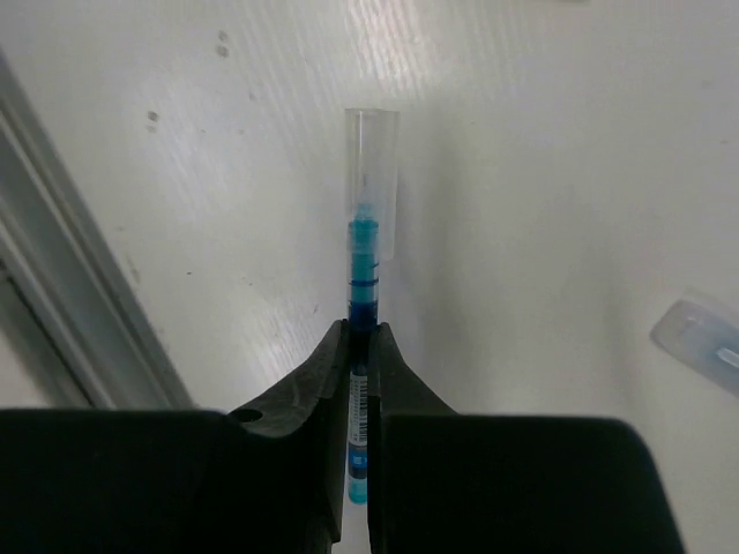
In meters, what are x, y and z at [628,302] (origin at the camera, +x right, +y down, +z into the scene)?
(0.111, 0.013, 0.201)

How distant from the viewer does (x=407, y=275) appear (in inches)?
7.84

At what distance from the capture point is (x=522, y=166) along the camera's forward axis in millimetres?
183

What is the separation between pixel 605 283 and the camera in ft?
0.65

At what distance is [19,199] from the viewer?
7.59 inches

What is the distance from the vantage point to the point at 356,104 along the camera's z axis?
177 millimetres

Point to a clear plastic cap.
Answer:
[372, 162]

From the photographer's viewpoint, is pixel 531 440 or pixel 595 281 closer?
pixel 531 440

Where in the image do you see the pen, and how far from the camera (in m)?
[361,283], 0.135 m

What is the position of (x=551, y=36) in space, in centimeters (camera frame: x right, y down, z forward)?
(6.4, -8.9, 16.8)

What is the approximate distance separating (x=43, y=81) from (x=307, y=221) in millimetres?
117

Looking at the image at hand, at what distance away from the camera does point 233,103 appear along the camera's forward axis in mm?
178

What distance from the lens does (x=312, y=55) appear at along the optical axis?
0.565ft

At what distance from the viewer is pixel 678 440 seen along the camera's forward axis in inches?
8.78

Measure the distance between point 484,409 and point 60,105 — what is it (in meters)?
0.23

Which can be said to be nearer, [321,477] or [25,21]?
[321,477]

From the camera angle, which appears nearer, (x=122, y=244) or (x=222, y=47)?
(x=222, y=47)

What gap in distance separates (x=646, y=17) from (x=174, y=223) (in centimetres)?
20.2

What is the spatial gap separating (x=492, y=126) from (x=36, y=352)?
0.23 metres
